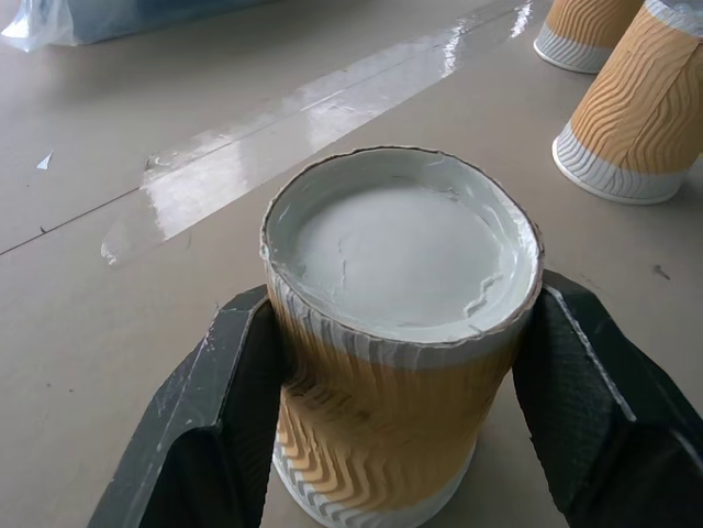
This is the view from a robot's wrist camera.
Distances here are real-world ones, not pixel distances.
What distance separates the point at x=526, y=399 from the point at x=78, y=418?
4.8 in
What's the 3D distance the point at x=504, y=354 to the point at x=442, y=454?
1.1 in
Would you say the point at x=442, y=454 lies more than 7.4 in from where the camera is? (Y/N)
N
